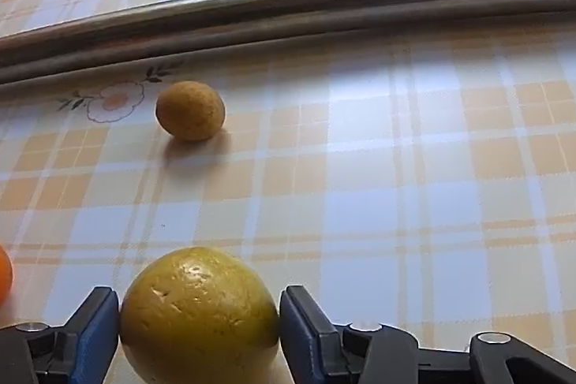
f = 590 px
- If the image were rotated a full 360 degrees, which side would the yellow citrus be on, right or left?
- Left.
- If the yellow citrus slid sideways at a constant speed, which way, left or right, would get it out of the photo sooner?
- Left.
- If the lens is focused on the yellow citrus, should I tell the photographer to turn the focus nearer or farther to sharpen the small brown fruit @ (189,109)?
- Farther.
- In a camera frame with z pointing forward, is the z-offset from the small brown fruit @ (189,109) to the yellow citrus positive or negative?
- Negative.
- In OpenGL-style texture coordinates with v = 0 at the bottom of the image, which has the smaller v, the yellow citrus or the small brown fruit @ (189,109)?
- The yellow citrus.
